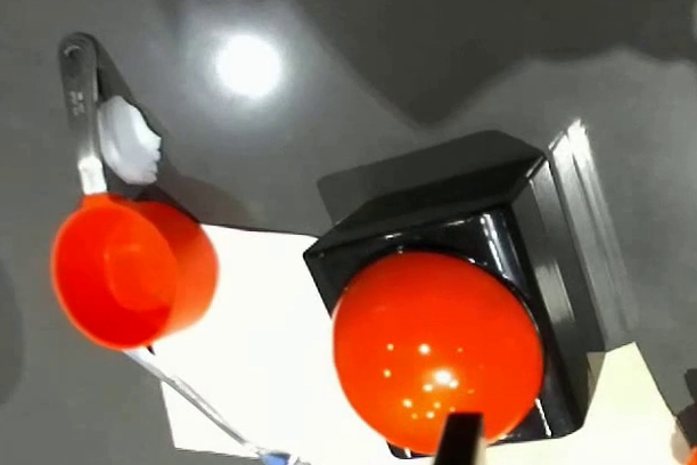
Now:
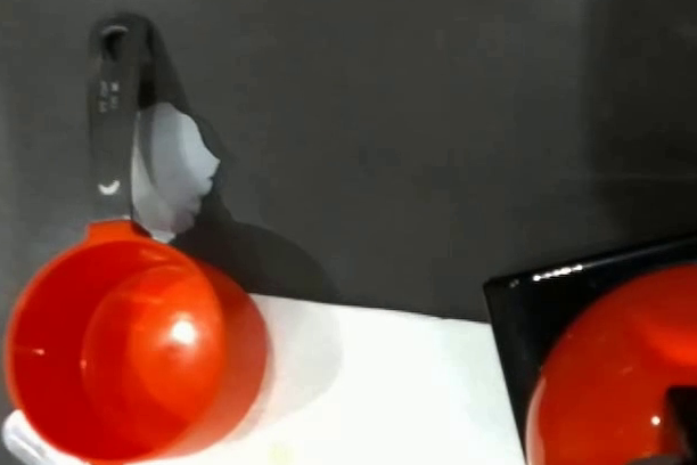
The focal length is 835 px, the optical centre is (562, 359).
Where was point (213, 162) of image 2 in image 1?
[156, 139]
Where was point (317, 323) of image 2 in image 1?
[244, 243]
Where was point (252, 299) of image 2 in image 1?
[202, 229]
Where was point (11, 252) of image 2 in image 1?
[49, 197]
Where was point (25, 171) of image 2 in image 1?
[43, 143]
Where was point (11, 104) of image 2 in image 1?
[22, 97]
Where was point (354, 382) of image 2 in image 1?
[278, 281]
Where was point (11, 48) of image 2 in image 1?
[11, 58]
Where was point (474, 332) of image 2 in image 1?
hidden
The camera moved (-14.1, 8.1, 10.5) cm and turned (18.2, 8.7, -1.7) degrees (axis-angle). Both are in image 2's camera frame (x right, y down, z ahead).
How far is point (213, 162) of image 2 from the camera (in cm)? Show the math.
Match in image 1: (156, 139)
Lens distortion: small
Corrected for the turn = (156, 139) rotated by (-18.2, -8.7, 1.7) degrees = (7, 388)
Parallax in y = 388 - 162 = 226 px
Pixels from centre = 388 - 359 = 29 px
Depth = (focal length * move down - pixels from centre * move ahead) / parallax = (835 * 8.1 - 29 * 10.5) / 226 = (6763.5 - 304.5) / 226 = 6459 / 226 = 28.6 cm
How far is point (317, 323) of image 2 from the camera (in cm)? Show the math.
Match in image 1: (244, 243)
Lens distortion: small
Corrected for the turn = (244, 243) rotated by (-18.2, -8.7, 1.7) degrees = (86, 500)
Parallax in x = 86 - 317 = -231 px
Pixels from centre = 86 - 562 = -476 px
Depth = (focal length * move right - pixels from centre * move ahead) / parallax = (835 * (-14.1) - (-476) * 10.5) / (-231) = (-11773.5 - (-4998)) / (-231) = -6775.5 / (-231) = 29.3 cm
